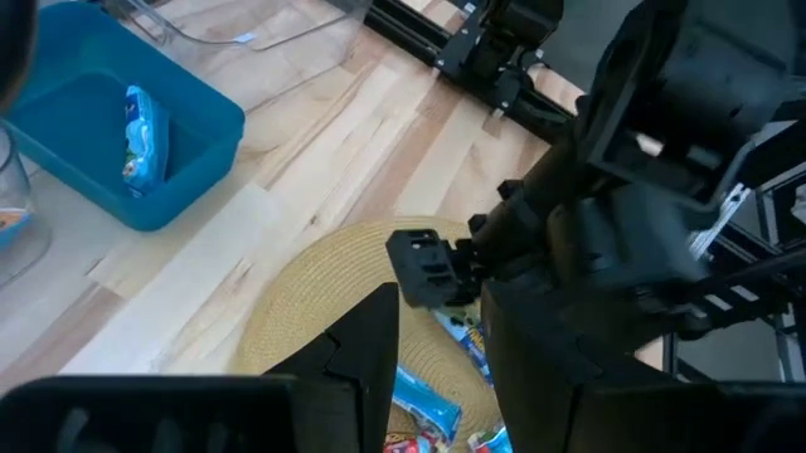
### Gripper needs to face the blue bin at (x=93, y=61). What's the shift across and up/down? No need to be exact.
left by 308 mm / up by 76 mm

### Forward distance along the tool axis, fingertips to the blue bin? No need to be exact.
317 mm

